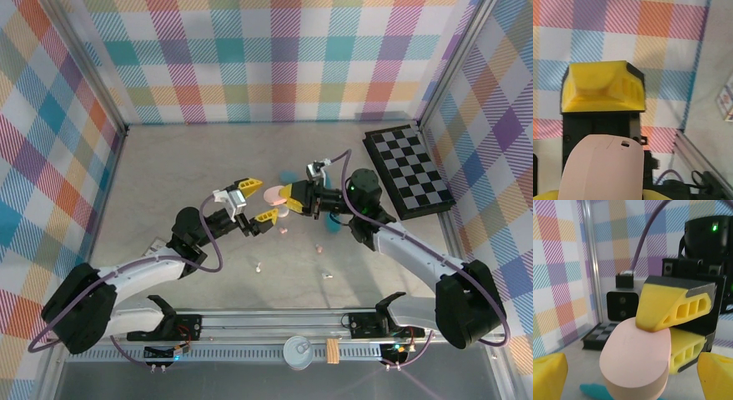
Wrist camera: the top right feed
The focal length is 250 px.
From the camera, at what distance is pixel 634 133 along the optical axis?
7.79 inches

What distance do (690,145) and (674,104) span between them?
0.460 feet

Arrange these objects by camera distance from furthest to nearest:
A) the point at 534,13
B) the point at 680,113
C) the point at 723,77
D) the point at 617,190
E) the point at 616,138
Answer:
the point at 680,113, the point at 534,13, the point at 723,77, the point at 616,138, the point at 617,190

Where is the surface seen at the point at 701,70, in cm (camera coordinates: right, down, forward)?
(16.9, -7.4, 67.3)

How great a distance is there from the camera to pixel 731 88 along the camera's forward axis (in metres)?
0.498

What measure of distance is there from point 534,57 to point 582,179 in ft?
2.168

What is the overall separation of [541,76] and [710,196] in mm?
511

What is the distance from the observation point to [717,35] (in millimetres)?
610

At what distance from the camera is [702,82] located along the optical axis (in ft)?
2.173

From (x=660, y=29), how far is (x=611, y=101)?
611mm

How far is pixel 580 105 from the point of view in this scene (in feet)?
0.445

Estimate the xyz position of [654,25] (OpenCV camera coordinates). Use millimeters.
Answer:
(55, -199, 702)

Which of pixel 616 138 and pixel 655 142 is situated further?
pixel 655 142

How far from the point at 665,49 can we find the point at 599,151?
0.664m

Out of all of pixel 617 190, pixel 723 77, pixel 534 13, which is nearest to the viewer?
pixel 617 190

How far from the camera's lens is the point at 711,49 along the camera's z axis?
2.067 ft

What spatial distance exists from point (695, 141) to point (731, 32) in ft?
0.886

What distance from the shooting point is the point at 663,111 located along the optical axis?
0.771m

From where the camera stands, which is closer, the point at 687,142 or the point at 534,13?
the point at 534,13

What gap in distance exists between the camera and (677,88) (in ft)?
2.492

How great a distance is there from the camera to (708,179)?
0.564m

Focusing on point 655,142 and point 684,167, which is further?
point 655,142

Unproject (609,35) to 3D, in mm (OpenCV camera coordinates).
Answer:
(-66, -176, 687)
